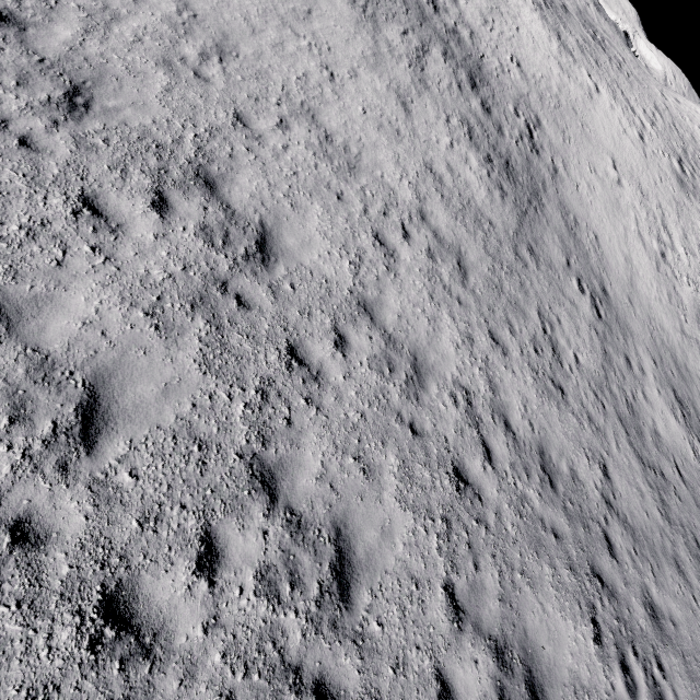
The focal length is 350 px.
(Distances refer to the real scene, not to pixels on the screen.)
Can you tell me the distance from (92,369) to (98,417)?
686mm

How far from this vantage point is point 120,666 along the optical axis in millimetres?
3791

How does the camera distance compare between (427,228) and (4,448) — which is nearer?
(4,448)

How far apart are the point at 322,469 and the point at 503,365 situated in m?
5.95

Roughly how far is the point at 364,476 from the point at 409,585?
181cm

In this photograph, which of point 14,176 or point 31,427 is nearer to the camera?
point 31,427

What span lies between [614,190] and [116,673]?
25723 millimetres

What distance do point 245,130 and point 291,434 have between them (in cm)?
694

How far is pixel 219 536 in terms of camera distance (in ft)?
15.4

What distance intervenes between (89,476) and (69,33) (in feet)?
27.4

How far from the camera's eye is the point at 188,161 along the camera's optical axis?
22.9 ft

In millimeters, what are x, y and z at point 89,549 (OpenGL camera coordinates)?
(-3022, -2312, -4055)

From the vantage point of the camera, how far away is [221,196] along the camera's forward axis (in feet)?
23.1

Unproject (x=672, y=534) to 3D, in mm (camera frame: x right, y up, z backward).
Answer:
(9174, -5249, -9969)

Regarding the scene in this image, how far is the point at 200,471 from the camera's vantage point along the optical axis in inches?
193

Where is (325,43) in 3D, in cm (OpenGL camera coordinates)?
(-75, 939, -1071)

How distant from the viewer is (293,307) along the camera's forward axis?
680 centimetres

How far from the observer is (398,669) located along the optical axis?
5.07 m

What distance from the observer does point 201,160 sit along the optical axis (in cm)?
714

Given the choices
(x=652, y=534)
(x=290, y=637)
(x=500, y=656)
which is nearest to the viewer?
(x=290, y=637)

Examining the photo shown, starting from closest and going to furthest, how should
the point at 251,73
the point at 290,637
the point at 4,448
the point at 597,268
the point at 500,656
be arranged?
1. the point at 4,448
2. the point at 290,637
3. the point at 500,656
4. the point at 251,73
5. the point at 597,268

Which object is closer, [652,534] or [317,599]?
[317,599]

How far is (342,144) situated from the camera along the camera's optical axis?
9.52 meters
